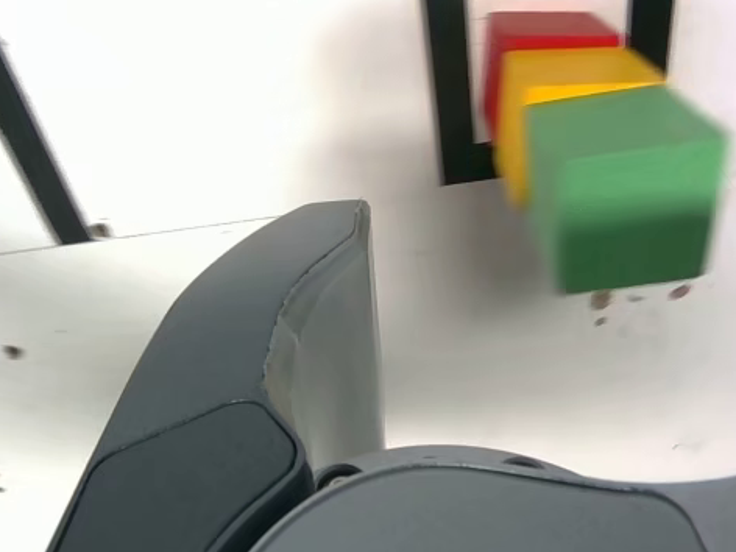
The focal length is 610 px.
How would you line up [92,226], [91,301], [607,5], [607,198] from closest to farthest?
[607,198] < [607,5] < [92,226] < [91,301]

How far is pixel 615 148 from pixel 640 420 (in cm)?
26.8

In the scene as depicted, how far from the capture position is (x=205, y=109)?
258 mm

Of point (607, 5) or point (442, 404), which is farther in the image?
point (442, 404)

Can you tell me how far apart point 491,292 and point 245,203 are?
130 millimetres

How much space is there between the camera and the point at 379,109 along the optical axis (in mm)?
258

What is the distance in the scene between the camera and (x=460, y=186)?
27.8cm

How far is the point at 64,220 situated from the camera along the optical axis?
0.289m

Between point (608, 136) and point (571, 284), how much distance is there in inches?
1.53

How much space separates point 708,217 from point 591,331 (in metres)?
0.183

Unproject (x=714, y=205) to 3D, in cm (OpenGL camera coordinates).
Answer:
(8.5, 1.7, -14.8)

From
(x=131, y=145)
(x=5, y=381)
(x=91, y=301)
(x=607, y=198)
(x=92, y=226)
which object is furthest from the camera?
(x=5, y=381)

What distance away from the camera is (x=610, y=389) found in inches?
13.69

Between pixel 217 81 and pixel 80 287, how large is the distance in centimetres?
13.6

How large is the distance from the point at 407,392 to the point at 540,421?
0.083m

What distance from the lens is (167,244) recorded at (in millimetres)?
296

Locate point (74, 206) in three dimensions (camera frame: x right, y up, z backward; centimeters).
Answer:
(-13.9, 3.3, -28.4)

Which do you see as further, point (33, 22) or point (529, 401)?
point (529, 401)

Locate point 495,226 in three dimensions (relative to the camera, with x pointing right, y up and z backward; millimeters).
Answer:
(60, 23, -290)

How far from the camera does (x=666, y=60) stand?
245 millimetres

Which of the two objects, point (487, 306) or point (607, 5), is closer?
point (607, 5)

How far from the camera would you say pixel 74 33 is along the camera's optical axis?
240 millimetres

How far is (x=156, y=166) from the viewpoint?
272 mm
